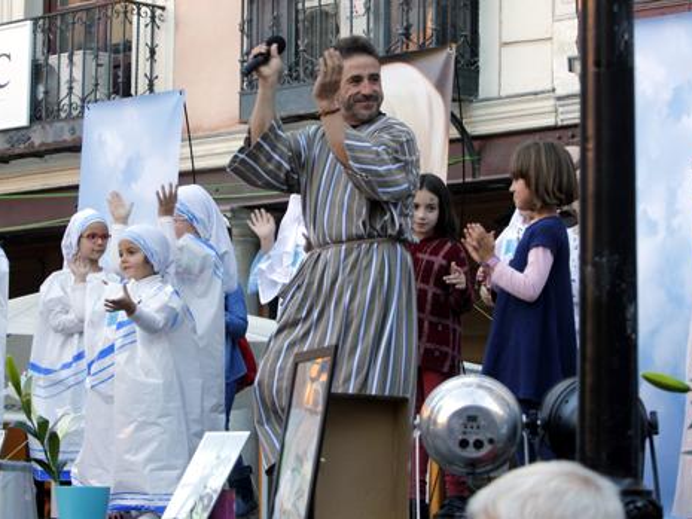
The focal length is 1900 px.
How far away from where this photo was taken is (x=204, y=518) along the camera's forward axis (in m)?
6.45

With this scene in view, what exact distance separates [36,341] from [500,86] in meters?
5.46

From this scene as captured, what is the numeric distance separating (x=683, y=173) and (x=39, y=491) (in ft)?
13.8

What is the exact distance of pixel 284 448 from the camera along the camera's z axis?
579 cm

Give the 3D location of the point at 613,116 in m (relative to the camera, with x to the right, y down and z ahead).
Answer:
(0.62, -0.33, 4.43)

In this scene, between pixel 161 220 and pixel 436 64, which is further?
pixel 436 64

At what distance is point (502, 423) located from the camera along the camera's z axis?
5.33 m

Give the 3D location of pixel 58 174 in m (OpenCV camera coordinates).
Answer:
(-2.65, -0.78, 17.52)

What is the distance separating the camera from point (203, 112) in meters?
16.6

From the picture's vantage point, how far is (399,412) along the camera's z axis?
5.74 meters

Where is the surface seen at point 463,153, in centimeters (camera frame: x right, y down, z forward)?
(89, -80, 1440)

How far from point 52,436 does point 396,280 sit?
2.45 m

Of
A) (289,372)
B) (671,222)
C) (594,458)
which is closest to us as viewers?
(594,458)

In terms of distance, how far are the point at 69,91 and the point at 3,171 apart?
132 cm

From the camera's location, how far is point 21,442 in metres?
11.2

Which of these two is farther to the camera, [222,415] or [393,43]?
[393,43]

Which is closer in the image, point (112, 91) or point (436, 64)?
point (436, 64)

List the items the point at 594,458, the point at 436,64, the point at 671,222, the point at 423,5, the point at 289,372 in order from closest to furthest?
the point at 594,458
the point at 289,372
the point at 671,222
the point at 436,64
the point at 423,5

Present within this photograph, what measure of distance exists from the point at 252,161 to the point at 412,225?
111 cm

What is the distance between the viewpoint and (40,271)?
1917 cm

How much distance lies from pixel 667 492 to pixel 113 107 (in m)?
5.73

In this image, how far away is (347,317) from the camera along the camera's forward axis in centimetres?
638

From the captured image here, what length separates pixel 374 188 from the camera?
20.4 ft
